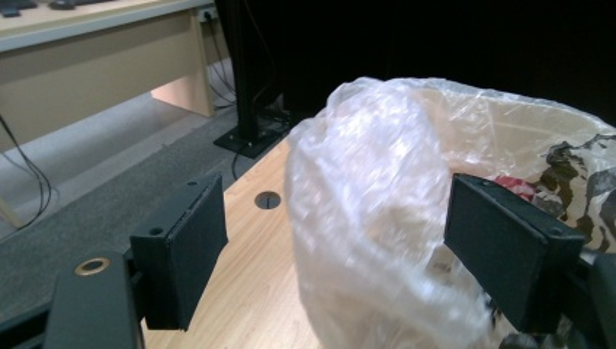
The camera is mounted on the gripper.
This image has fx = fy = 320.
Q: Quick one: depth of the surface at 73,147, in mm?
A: 1795 mm
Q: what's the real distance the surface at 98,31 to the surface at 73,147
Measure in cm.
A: 76.6 cm
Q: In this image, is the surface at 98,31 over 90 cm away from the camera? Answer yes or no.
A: yes
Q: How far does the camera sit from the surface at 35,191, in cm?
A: 151.8 cm
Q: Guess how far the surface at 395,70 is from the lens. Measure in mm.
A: 1347 mm
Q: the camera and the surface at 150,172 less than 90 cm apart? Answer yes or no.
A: no
